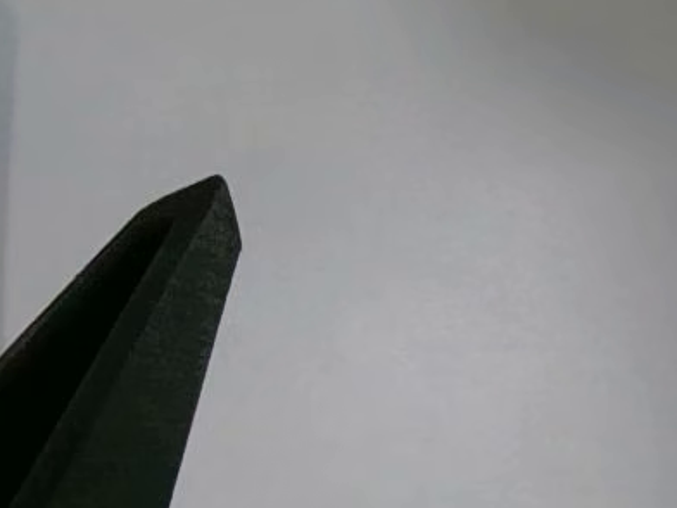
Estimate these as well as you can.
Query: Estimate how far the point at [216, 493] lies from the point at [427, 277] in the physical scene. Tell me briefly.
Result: Measured point to point, the point at [427, 277] and the point at [216, 493] are 7.6 cm apart.
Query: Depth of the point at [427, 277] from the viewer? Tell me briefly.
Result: Relative to the camera, the point at [427, 277] sits at a depth of 27.0 cm.
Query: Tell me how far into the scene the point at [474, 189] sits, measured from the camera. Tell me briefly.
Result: Relative to the camera, the point at [474, 189] sits at a depth of 26.4 cm.
